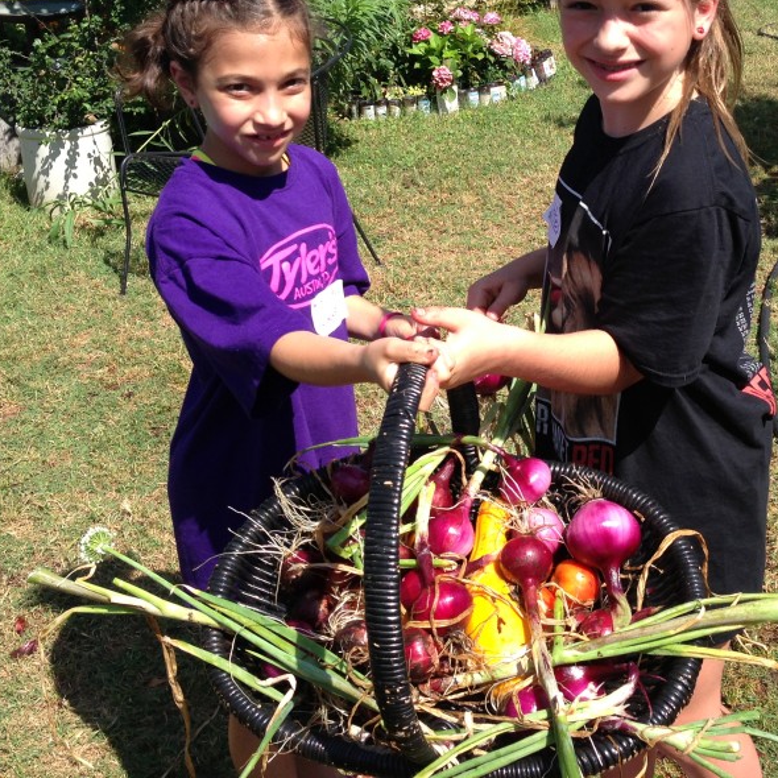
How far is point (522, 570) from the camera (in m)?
1.444
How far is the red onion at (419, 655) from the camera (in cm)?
137.0
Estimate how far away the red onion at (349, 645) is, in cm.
139.3
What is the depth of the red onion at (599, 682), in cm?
137.4
